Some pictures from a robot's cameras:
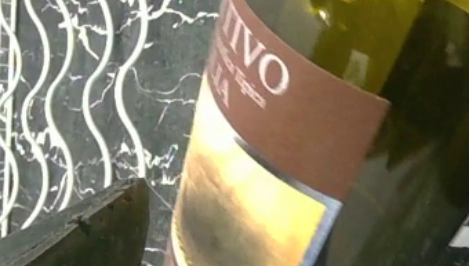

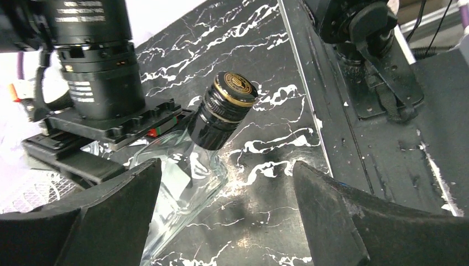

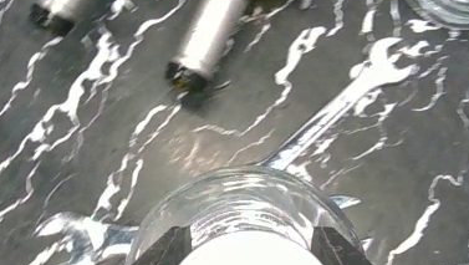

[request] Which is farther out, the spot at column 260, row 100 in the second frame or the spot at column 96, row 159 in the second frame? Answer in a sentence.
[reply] The spot at column 260, row 100 in the second frame is further away.
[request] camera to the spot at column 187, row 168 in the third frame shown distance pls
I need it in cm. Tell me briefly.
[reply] Around 37.7 cm.
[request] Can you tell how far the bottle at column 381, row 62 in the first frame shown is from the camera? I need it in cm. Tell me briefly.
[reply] Somewhere near 9.5 cm.
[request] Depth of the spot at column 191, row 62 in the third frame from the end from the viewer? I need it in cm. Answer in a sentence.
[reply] The spot at column 191, row 62 in the third frame from the end sits about 35.5 cm away.
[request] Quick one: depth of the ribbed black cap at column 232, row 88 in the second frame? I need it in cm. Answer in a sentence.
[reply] It's roughly 13.4 cm from the lens.
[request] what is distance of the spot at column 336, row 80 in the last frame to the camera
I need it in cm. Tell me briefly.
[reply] 39.1 cm, roughly.
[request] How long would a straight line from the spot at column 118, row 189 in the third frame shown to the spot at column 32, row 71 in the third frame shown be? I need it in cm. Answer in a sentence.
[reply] The distance is about 10.4 cm.
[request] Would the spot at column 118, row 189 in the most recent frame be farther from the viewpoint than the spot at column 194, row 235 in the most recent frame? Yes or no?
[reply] yes
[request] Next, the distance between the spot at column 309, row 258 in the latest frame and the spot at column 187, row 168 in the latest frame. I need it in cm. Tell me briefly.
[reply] Looks like 27.9 cm.
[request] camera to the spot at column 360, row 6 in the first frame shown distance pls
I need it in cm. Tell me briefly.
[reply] Looks like 9.4 cm.
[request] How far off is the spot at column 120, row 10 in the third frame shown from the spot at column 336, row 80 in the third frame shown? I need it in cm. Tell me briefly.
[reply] 16.4 cm
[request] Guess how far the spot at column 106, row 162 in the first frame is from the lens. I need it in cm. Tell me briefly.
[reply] Approximately 40.7 cm.
